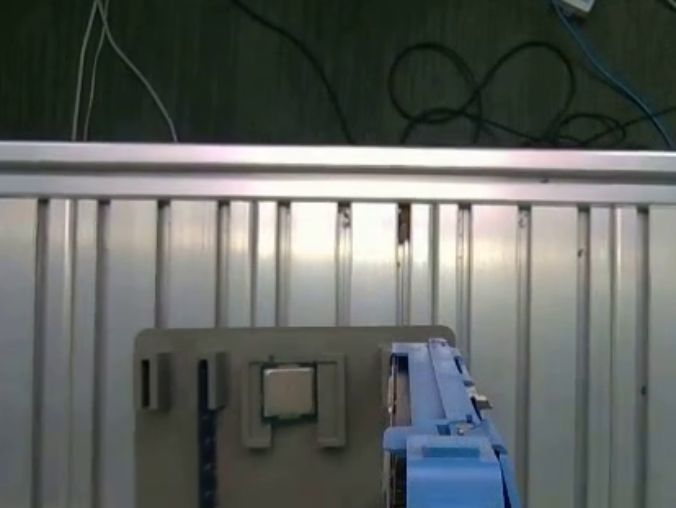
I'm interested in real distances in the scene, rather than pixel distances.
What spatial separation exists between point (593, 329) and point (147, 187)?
311 millimetres

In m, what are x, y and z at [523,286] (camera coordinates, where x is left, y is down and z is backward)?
(-0.125, 0.022, -0.426)

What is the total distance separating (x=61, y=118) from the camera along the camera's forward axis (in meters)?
1.368

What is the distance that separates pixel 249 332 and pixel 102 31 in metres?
1.147

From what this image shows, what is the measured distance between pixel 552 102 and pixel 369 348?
1025 mm

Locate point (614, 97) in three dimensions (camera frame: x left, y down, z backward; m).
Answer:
(-0.553, -0.314, -1.274)

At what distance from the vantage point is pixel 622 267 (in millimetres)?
418

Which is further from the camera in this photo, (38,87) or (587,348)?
(38,87)

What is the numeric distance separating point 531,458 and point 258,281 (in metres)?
0.215

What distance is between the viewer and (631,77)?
127.6cm

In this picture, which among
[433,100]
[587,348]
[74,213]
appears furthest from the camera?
[433,100]

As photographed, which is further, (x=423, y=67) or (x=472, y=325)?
(x=423, y=67)

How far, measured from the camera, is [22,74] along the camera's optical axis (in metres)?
1.385

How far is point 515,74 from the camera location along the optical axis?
1294mm

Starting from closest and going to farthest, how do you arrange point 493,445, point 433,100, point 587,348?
point 493,445 → point 587,348 → point 433,100

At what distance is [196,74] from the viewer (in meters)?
1.350

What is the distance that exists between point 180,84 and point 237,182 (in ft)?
3.221

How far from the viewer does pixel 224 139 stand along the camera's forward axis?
1333 millimetres

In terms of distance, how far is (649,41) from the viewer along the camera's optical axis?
1.279 m

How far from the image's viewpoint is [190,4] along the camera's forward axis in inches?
53.68

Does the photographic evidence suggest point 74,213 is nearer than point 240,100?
Yes

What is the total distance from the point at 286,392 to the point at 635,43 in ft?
3.909

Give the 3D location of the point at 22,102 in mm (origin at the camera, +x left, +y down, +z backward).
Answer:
(627, -300, -1379)
